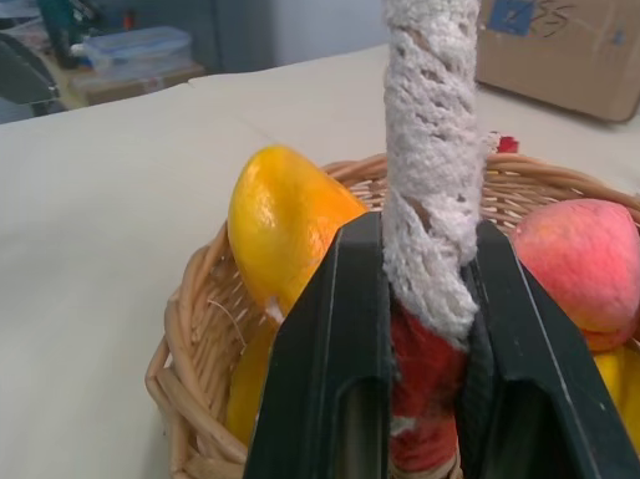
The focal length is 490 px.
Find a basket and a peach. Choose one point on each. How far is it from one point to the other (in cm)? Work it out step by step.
Basket: pixel (214, 315), depth ≈ 19.9 cm
Peach: pixel (579, 245), depth ≈ 20.3 cm
Offset across the image ≈ 15.2 cm
Depth offset = 20.3 - 19.9 = 0.4 cm
Total distance = sqrt(offset across the image^2 + depth offset^2) = sqrt(15.2^2 + 0.4^2) = 15.2 cm
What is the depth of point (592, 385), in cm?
5.7
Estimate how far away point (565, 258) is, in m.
0.202
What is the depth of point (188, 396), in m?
0.141
